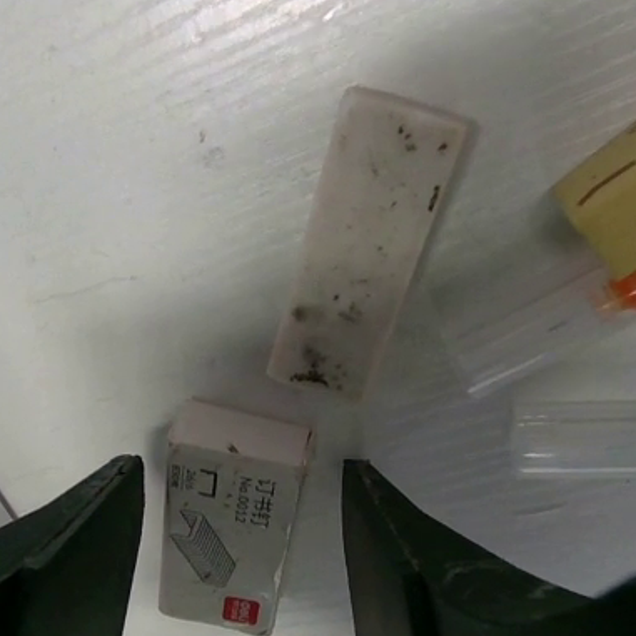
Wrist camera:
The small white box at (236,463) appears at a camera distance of 14.0 centimeters.
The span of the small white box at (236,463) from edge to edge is 2.8 centimeters.
